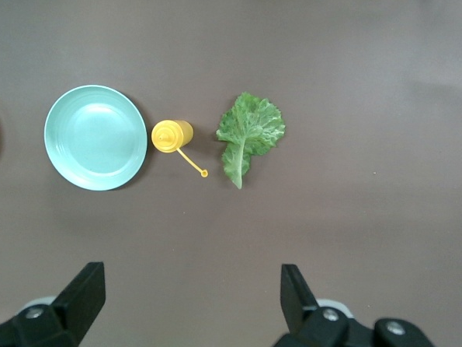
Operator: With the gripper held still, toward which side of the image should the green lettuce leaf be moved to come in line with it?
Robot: left
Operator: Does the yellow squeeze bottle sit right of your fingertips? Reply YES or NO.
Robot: NO.
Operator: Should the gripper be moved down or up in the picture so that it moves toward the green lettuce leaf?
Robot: up
